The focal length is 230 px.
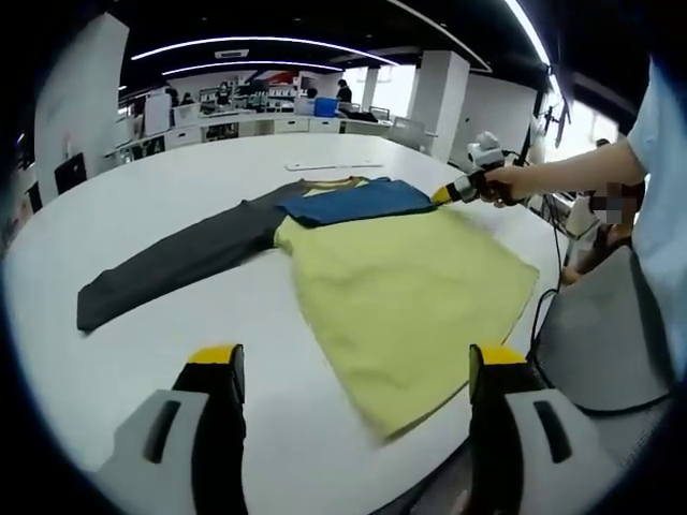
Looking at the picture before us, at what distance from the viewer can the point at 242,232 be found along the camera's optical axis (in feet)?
0.879

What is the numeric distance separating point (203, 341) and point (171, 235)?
0.179 m

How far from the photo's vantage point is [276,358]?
161mm

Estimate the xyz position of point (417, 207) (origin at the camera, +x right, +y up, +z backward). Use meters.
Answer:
(0.117, 0.083, -0.404)

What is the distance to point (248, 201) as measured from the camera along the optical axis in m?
0.340

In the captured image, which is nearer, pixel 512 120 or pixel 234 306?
pixel 234 306

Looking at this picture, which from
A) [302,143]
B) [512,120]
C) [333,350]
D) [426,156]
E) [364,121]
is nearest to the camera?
[333,350]

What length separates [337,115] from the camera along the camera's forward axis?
2423 mm

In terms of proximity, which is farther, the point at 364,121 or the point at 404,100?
the point at 404,100

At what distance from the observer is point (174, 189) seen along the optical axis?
0.381 metres

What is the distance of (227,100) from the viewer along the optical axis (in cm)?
417.3

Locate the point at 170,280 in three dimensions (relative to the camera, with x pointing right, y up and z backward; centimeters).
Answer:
(-19.9, -3.1, -18.4)

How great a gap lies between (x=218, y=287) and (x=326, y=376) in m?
0.145

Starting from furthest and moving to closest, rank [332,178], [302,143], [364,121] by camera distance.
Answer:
[364,121] → [302,143] → [332,178]

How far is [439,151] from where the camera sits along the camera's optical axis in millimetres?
3921

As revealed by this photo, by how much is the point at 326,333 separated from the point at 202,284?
0.146m

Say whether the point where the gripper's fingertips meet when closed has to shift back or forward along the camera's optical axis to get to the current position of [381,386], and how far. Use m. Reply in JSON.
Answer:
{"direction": "forward", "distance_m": 0.027}

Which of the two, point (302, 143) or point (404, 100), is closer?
point (302, 143)

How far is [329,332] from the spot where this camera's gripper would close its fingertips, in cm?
7.0

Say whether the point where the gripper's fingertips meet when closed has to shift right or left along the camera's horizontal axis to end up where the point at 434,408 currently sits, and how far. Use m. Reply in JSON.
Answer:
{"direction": "right", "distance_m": 0.065}

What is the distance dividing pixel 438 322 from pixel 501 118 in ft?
16.770

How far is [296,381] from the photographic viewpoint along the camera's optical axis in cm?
14.9

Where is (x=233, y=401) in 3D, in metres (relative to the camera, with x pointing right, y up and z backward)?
(-0.049, -0.061, -0.067)

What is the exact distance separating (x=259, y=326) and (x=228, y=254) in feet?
0.333

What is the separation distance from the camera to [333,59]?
4823 mm

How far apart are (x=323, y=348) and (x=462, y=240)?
0.937 feet

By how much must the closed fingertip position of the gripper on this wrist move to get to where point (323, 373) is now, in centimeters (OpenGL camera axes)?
(-2.1, -4.5, -3.4)
